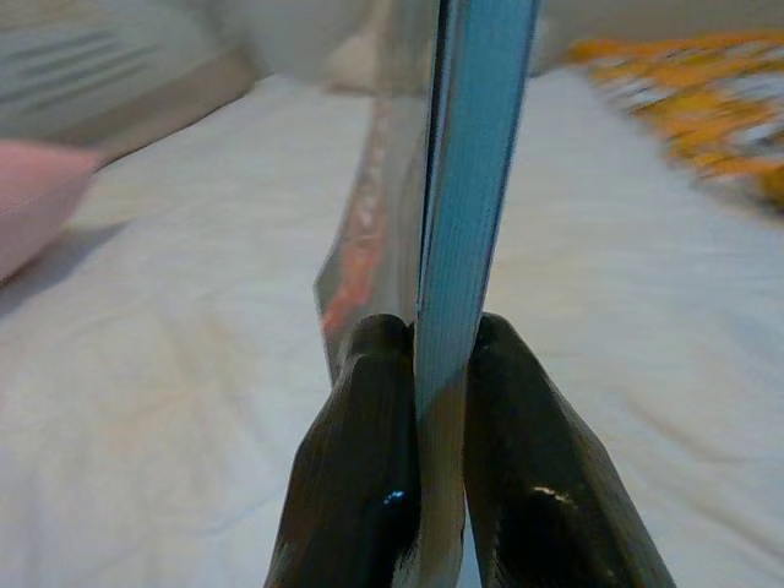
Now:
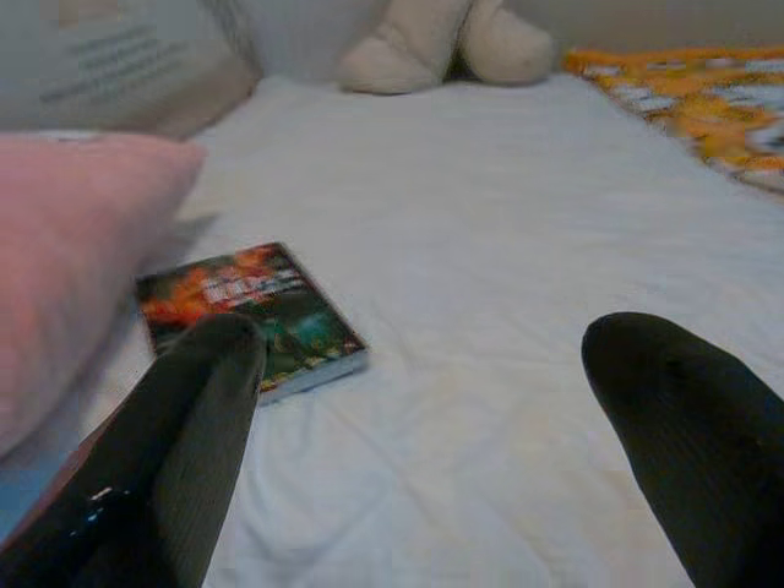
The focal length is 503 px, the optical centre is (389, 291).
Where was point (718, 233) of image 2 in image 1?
[651, 250]
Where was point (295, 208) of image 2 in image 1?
[212, 217]
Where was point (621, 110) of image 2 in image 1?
[605, 106]
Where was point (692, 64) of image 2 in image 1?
[710, 52]
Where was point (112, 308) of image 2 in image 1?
out of view
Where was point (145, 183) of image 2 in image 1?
[3, 194]
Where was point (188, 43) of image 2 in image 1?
[159, 47]
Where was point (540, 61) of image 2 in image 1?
[533, 54]
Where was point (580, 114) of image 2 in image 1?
[560, 111]
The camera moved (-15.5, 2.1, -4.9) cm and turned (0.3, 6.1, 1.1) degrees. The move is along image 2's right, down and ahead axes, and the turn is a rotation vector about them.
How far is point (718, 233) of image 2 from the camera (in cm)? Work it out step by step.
Match in image 1: (651, 250)
Lens distortion: small
Corrected for the turn = (651, 250) rotated by (-0.3, -6.1, -1.1) degrees = (585, 250)
Parallax in x = 585 - 718 = -133 px
Pixels from centre = 585 - 389 = 196 px
Depth = (focal length * move right - pixels from centre * move ahead) / parallax = (503 * (-15.5) - 196 * (-4.9)) / (-133) = (-7796.5 - (-960.4)) / (-133) = -6836.1 / (-133) = 51.4 cm
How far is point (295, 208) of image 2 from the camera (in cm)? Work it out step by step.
Match in image 1: (212, 217)
Lens distortion: small
Corrected for the turn = (212, 217) rotated by (-0.3, -6.1, -1.1) degrees = (148, 221)
Parallax in x = 148 - 295 = -147 px
Pixels from centre = 148 - 389 = -241 px
Depth = (focal length * move right - pixels from centre * move ahead) / parallax = (503 * (-15.5) - (-241) * (-4.9)) / (-147) = (-7796.5 - 1180.9) / (-147) = -8977.4 / (-147) = 61.1 cm
